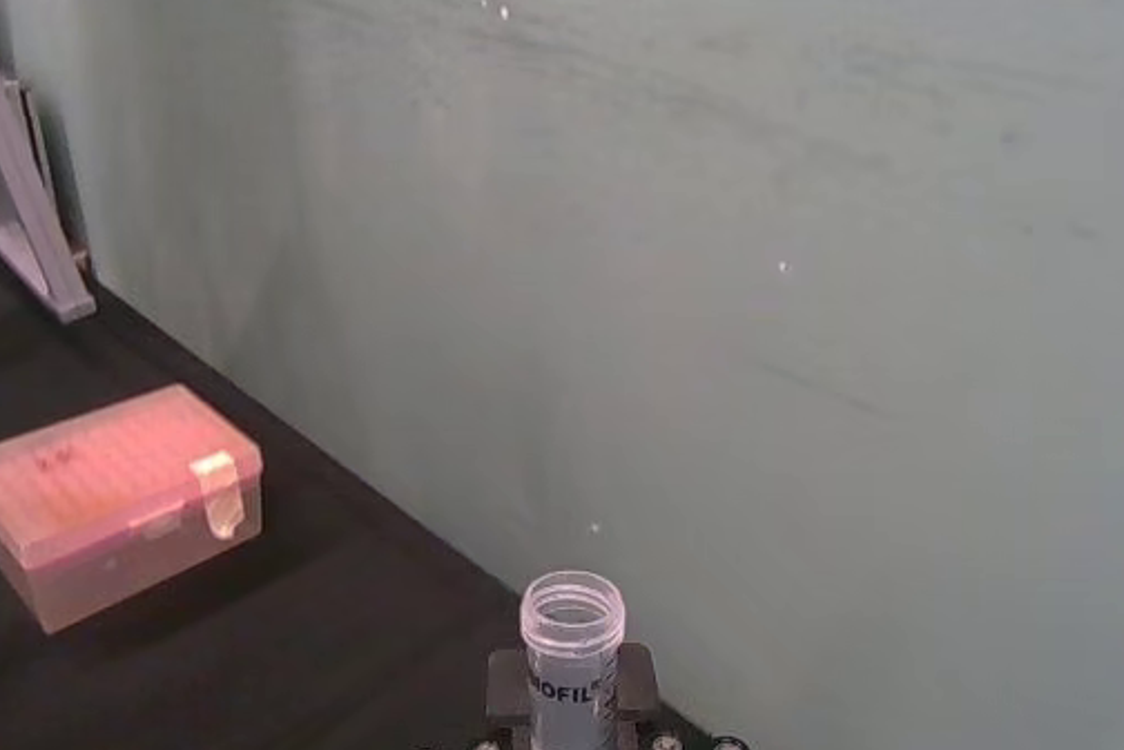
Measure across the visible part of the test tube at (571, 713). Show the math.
True size: about 1.4 cm
Edge pixels: (531, 713), (614, 713)
Size in the image = 614 - 531 = 83 px
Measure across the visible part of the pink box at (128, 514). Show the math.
True size: about 9.3 cm
Edge pixels: (86, 415), (157, 581)
Size in the image = sqrt((157 - 86)^2 + (581 - 415)^2) = 181 px
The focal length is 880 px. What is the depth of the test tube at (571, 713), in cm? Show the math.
Distance = focal length * true size / size in the image = 880 * 1.4 / 83 = 14.8 cm
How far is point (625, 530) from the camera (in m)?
0.88
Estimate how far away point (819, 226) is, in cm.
64.0
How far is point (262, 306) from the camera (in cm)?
123.0
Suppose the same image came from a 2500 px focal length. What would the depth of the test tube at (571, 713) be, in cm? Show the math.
Distance = focal length * true size / size in the image = 2500 * 1.4 / 83 = 42.2 cm
